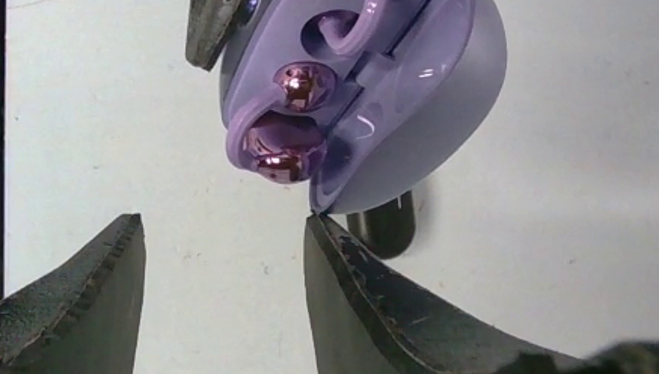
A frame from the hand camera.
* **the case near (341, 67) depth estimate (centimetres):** 13.1
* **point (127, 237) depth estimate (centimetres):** 12.1
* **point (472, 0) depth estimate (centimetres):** 11.5
